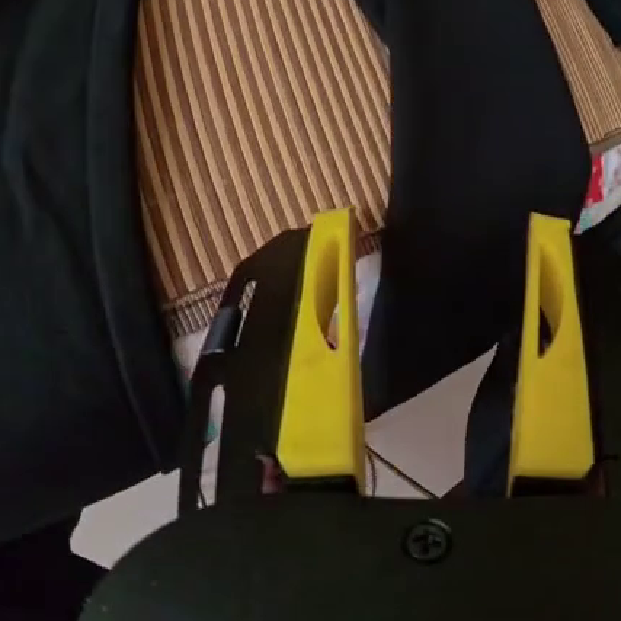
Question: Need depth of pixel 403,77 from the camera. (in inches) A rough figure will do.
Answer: 8

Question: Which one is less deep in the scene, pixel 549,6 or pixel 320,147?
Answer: pixel 320,147

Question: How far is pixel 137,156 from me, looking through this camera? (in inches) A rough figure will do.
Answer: 7

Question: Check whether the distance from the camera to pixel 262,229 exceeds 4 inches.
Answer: Yes

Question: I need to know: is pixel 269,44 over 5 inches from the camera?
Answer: Yes

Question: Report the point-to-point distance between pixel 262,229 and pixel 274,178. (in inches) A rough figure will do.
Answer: 1

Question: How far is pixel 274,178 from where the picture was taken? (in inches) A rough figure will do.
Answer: 8

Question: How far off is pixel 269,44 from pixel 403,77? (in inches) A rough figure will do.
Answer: 3

